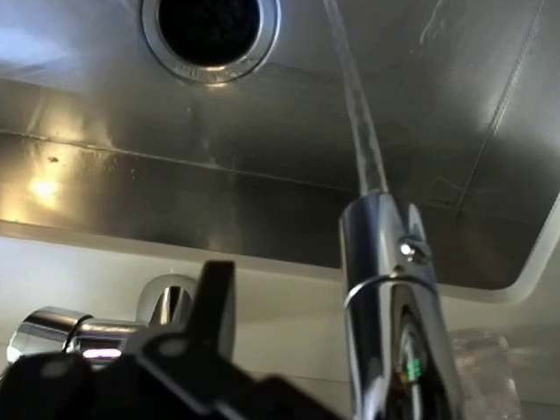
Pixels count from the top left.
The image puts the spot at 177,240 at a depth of fifty-one centimetres.
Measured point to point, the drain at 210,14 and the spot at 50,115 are seventeen centimetres apart.
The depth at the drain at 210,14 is fifty-six centimetres.
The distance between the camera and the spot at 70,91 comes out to fifty-eight centimetres.
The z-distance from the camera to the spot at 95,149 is sixty-one centimetres.
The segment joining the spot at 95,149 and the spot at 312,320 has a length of twenty-six centimetres.
